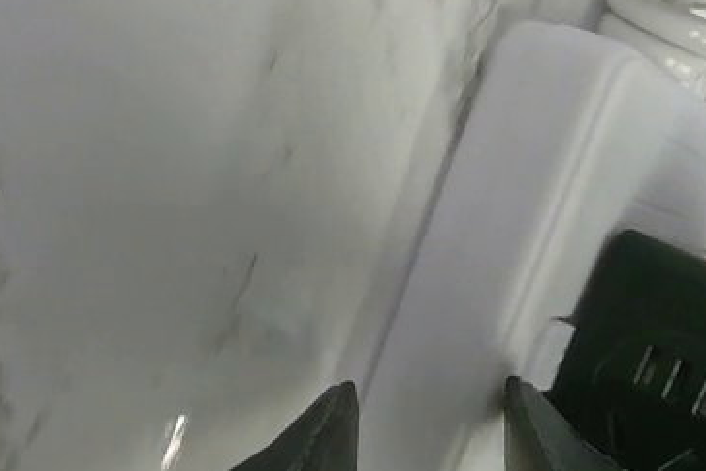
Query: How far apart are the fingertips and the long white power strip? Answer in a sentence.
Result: The distance separating the long white power strip from the fingertips is 5.7 centimeters.
